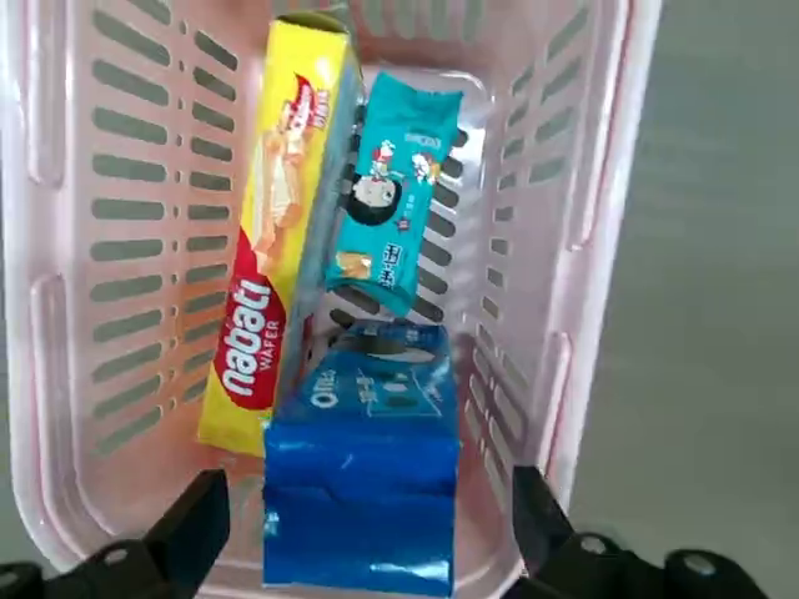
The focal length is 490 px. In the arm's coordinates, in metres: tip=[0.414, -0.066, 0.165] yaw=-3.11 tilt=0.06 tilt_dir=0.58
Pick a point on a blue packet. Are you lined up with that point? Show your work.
Blue packet: at (360, 501)
Going straight down, the gripper lands at: (374, 470)
Error right in the image ≈ -0.003 m
Error up in the image ≈ -0.003 m
Image right, in the arm's axes = (cos(yaw), sin(yaw)) = (cos(-3.11), sin(-3.11)) = (-1.000, -0.032)
Image up, in the arm's axes = (-sin(yaw), cos(yaw)) = (0.032, -1.000)
Move = error right · image right + error up · image up = -0.003 · (-1.000, -0.032) + (-0.003) · (0.032, -1.000) = (0.003, 0.003) m
New position = tip + move = (0.414, -0.066) + (0.003, 0.003) = (0.417, -0.063) m
Length of the move = √(0.003² + 0.003²) = 0.004 m
Lined up (within 0.02 m)? 0.004 < 0.02, so yes
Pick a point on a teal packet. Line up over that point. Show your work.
Teal packet: at (392, 206)
Going straight down, the gripper lands at: (374, 470)
Error right in the image ≈ -0.002 m
Error up in the image ≈ 0.089 m
Image right, in the arm's axes = (cos(yaw), sin(yaw)) = (cos(-3.11), sin(-3.11)) = (-1.000, -0.032)
Image up, in the arm's axes = (-sin(yaw), cos(yaw)) = (0.032, -1.000)
Move = error right · image right + error up · image up = -0.002 · (-1.000, -0.032) + 0.089 · (0.032, -1.000) = (0.005, -0.089) m
New position = tip + move = (0.414, -0.066) + (0.005, -0.089) = (0.419, -0.155) m
Length of the move = √(0.005² + (-0.089)²) = 0.089 m
Lined up before the move (within 0.02 m)? 0.089 ≥ 0.02, so no
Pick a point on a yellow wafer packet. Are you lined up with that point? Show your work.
Yellow wafer packet: at (280, 301)
Going straight down, the gripper lands at: (374, 470)
Error right in the image ≈ -0.049 m
Error up in the image ≈ 0.046 m
Image right, in the arm's axes = (cos(yaw), sin(yaw)) = (cos(-3.11), sin(-3.11)) = (-1.000, -0.032)
Image up, in the arm's axes = (-sin(yaw), cos(yaw)) = (0.032, -1.000)
Move = error right · image right + error up · image up = -0.049 · (-1.000, -0.032) + 0.046 · (0.032, -1.000) = (0.050, -0.044) m
New position = tip + move = (0.414, -0.066) + (0.050, -0.044) = (0.464, -0.110) m
Length of the move = √(0.050² + (-0.044)²) = 0.067 m
Lined up (within 0.02 m)? 0.067 ≥ 0.02, so no
